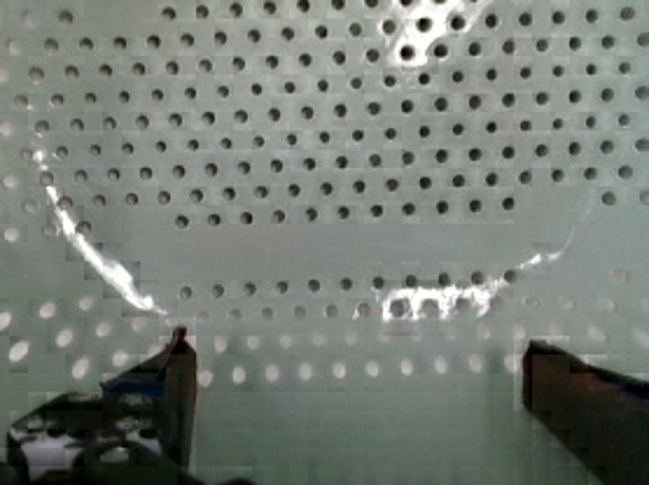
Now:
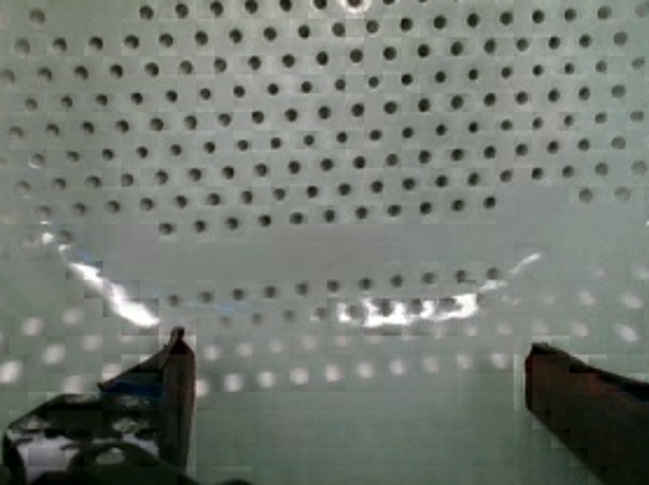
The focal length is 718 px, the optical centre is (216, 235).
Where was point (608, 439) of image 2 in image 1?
on the gripper
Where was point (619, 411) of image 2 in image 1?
on the gripper
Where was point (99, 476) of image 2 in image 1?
on the gripper
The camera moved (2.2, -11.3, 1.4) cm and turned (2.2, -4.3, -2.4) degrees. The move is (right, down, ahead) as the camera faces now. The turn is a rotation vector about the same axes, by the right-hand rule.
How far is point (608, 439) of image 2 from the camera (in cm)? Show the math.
Same point in image 1: it moves with the camera, so can't triangulate
Estimated depth: about 13.9 cm
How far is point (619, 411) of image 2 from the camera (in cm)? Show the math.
Same point in image 1: it moves with the camera, so can't triangulate
Estimated depth: about 13.5 cm
